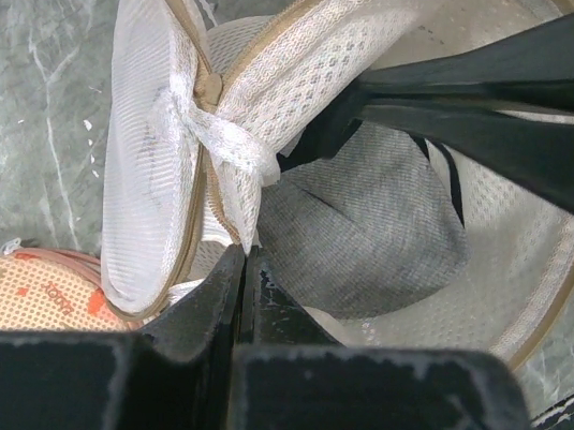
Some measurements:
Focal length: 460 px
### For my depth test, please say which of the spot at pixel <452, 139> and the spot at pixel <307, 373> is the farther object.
The spot at pixel <452, 139> is the more distant one.

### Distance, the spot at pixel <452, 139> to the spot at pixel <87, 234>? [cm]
roughly 24.0 centimeters

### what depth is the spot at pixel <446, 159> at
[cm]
It's 24.1 centimeters away.

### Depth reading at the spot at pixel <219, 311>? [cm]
It's 9.1 centimeters away.

